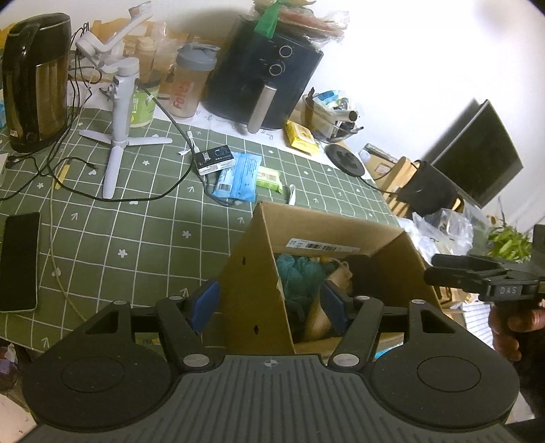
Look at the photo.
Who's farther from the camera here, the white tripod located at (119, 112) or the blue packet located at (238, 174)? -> The blue packet, by depth.
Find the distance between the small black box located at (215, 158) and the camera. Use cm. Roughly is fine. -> Estimated at 46 centimeters.
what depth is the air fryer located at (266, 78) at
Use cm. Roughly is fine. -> 55 centimeters or so.
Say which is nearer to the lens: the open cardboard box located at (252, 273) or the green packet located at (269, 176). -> The closer one is the open cardboard box.
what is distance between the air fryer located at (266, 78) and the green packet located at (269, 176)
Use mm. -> The distance is about 254 millimeters.
